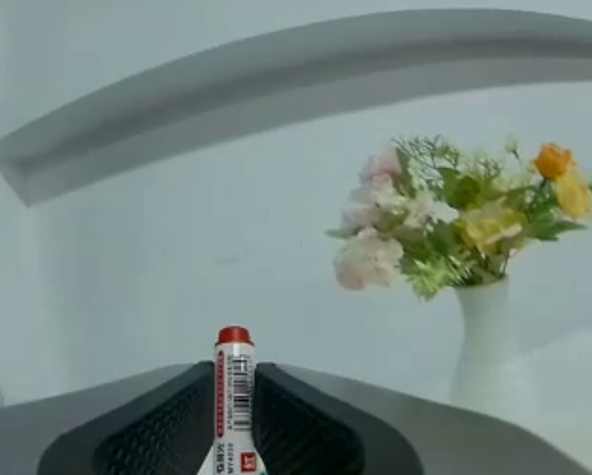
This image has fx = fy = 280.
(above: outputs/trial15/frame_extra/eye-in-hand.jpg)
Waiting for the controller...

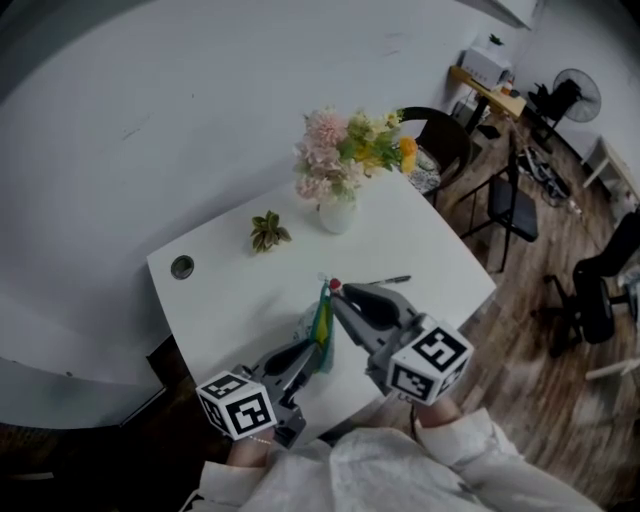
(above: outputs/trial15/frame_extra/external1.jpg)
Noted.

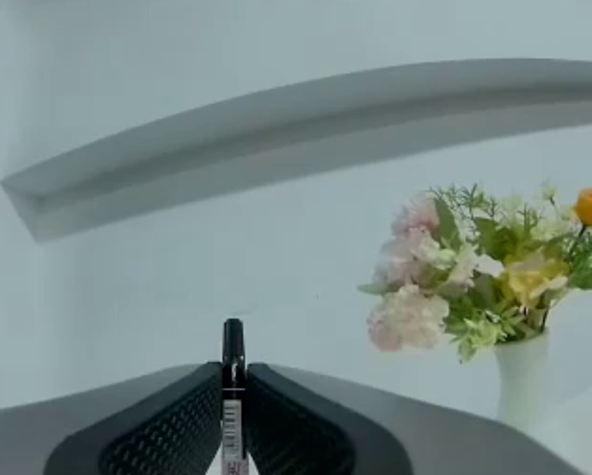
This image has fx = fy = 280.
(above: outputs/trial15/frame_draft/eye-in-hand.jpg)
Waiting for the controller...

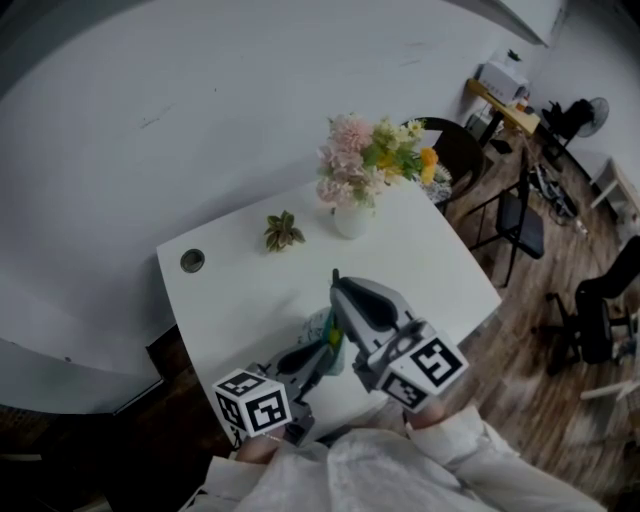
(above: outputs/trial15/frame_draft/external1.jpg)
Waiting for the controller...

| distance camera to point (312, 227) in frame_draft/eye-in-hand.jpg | 66.5 centimeters |
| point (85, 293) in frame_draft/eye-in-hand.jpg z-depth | 60.6 centimeters |
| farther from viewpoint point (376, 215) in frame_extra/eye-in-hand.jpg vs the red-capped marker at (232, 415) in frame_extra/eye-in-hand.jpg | Point (376, 215) in frame_extra/eye-in-hand.jpg |
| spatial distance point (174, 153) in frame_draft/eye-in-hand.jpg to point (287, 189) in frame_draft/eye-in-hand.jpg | 31.7 centimeters |
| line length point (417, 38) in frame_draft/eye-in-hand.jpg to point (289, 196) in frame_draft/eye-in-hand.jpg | 52.1 centimeters |
